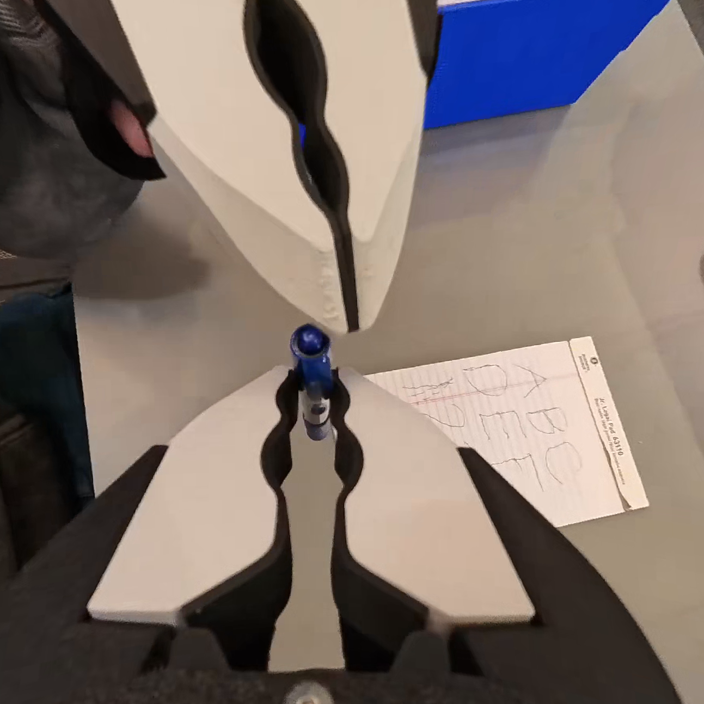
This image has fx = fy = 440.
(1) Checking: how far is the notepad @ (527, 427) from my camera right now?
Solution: ~12.6 inches
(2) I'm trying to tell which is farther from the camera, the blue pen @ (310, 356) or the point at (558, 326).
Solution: The point at (558, 326)
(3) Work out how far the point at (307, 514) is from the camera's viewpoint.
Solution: ~10.9 inches
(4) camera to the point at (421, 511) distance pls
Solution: ~3.1 inches
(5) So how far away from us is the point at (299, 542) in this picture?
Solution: ~10.6 inches
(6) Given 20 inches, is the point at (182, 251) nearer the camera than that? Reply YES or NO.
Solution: YES
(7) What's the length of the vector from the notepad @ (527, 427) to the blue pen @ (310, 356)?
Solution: ~10.1 inches
